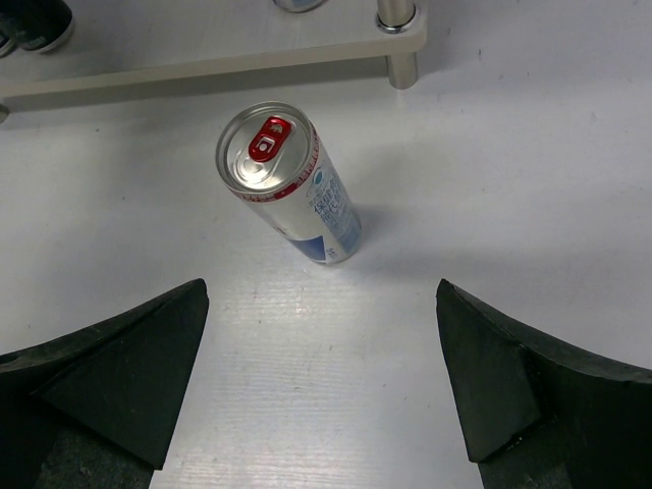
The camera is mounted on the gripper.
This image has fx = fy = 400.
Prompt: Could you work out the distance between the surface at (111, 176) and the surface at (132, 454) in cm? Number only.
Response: 35.9

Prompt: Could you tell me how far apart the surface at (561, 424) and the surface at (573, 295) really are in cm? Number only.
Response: 23.0

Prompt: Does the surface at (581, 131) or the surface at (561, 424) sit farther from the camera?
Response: surface at (581, 131)

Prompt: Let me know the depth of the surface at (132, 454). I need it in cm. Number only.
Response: 9.7

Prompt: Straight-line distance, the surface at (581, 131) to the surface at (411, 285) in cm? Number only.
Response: 17.0

